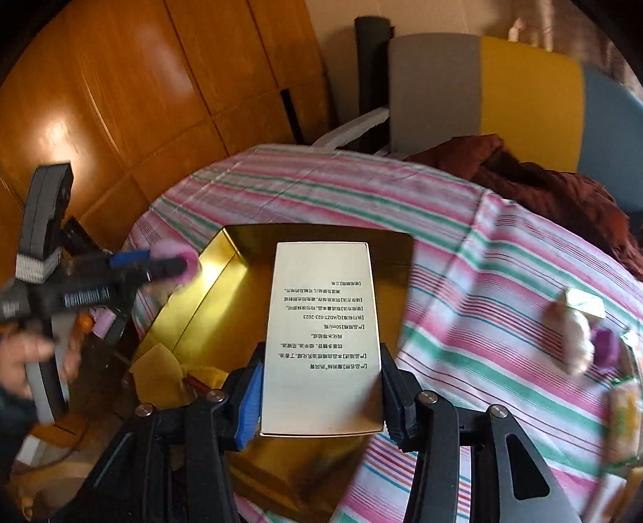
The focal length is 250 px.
The real-world distance between pixel (328, 143) and pixel (311, 490) is approximately 779 mm.
The real-world distance between pixel (509, 385) and pixel (421, 160) is approximately 499 mm.
The real-world distance between pixel (373, 80) and pixel (254, 369) is approximately 1165 mm.
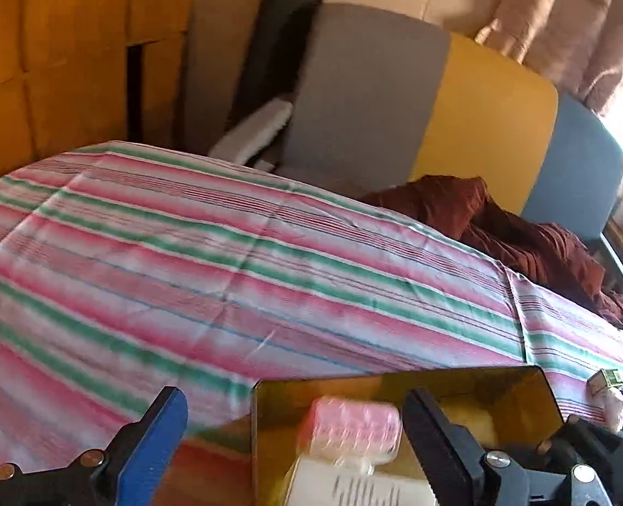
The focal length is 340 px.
The real-world distance between pixel (153, 136) and pixel (188, 366) is approximately 1015 mm.
The real-world distance between pixel (520, 160) and pixel (360, 313) is approximately 833 mm.
The real-world distance between pixel (69, 272) and pixel (67, 192) is approximately 183 mm.
